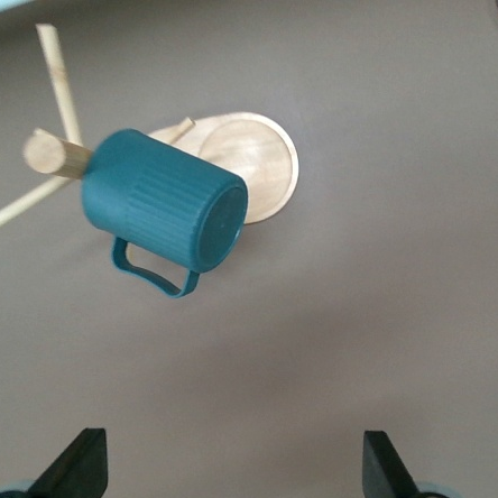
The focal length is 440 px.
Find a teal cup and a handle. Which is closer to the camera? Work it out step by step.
Teal cup: at (160, 199), depth ≈ 29.8 cm
Handle: at (120, 258), depth ≈ 40.9 cm
Compare the depths: 29.8 < 40.9
Closer: teal cup
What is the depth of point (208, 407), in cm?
59.1
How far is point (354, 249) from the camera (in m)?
0.565
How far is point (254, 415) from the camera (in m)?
0.594
